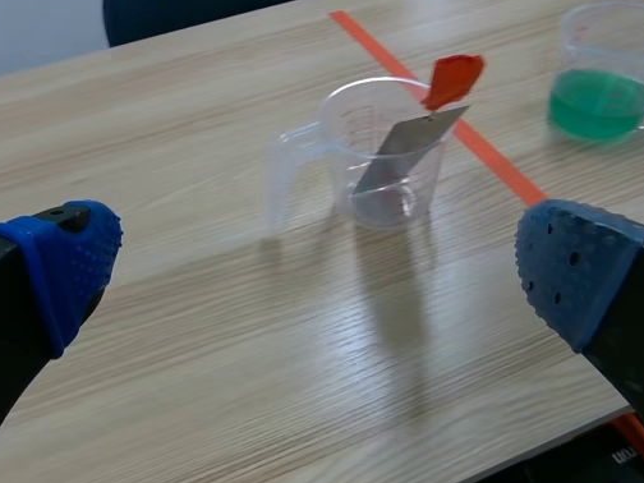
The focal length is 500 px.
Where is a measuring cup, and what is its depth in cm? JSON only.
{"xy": [616, 102], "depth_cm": 39.5}
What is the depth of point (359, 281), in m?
0.35
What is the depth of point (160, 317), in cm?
34.5
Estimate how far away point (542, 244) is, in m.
0.10
